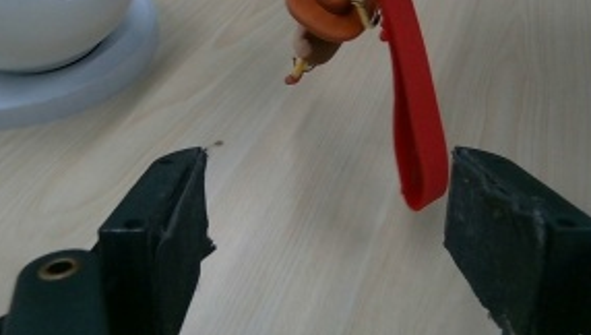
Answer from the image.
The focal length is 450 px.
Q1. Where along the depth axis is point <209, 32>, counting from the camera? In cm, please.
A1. 31.8

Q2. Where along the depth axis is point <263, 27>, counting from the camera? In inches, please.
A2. 12.8

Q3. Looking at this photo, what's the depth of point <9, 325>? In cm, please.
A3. 5.6

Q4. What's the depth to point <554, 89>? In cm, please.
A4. 30.4

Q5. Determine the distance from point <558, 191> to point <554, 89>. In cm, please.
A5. 9.5

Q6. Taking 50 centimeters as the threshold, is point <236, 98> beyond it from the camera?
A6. no

